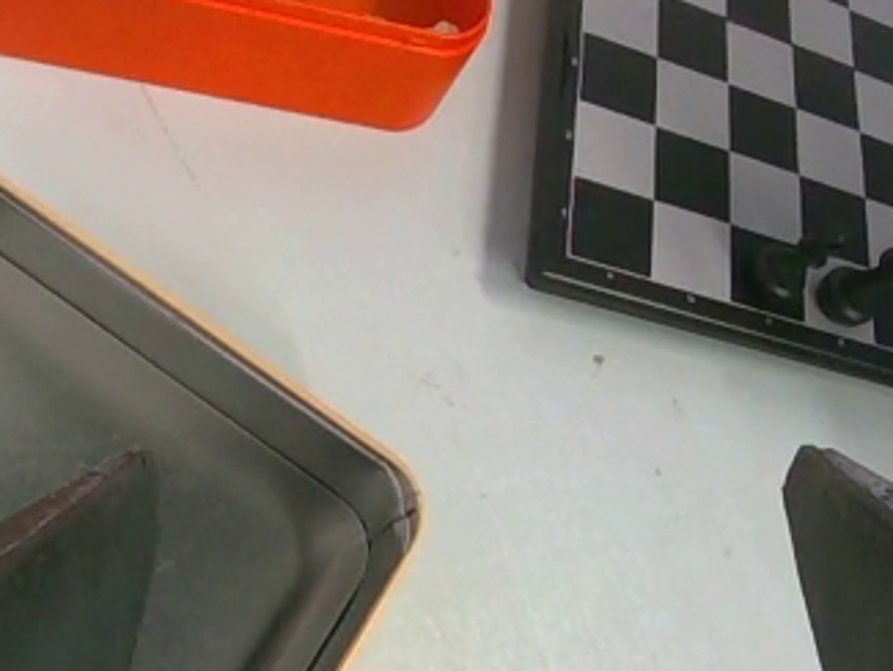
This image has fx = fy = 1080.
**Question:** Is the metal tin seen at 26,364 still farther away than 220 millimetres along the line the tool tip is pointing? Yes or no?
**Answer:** no

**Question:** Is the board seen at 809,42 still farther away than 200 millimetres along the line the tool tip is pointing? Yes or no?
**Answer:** yes

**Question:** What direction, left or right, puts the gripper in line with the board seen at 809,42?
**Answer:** right

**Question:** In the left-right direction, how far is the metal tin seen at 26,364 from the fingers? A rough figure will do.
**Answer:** left: 13 centimetres

